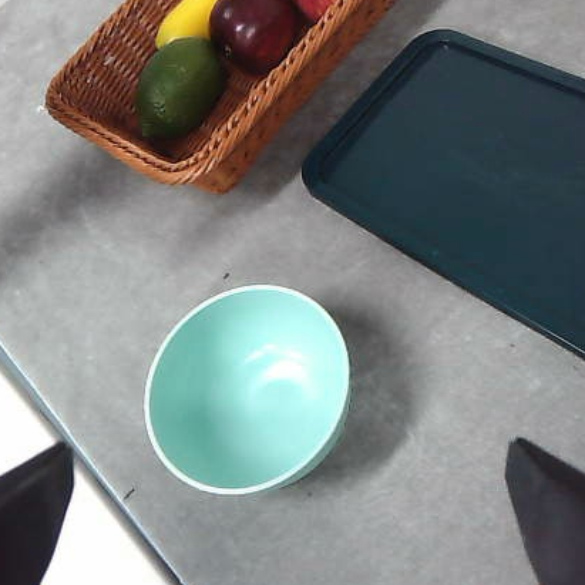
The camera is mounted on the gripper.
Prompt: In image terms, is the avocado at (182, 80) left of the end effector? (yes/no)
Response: yes

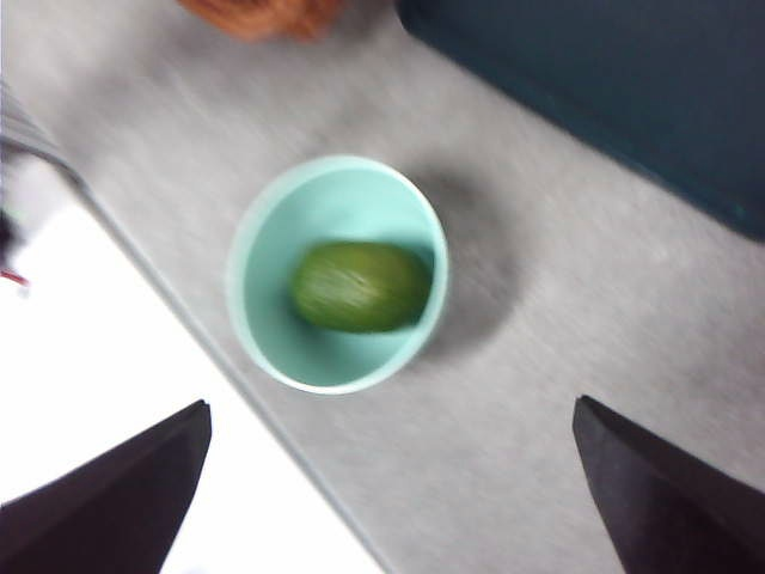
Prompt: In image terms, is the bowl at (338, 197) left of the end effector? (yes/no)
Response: yes

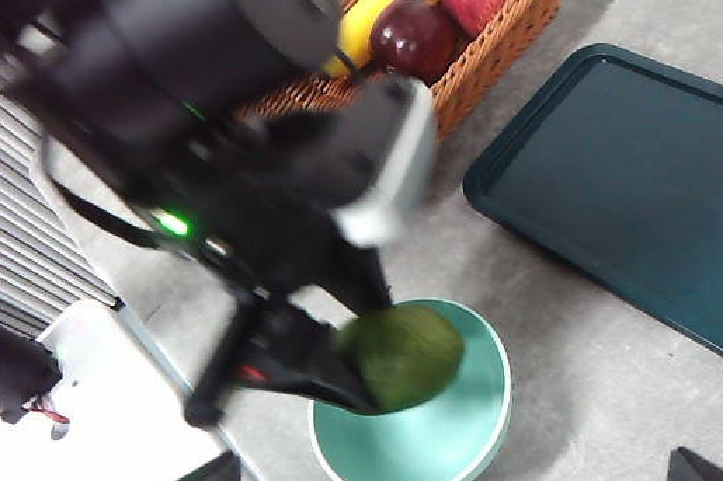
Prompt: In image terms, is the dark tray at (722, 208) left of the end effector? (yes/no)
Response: no

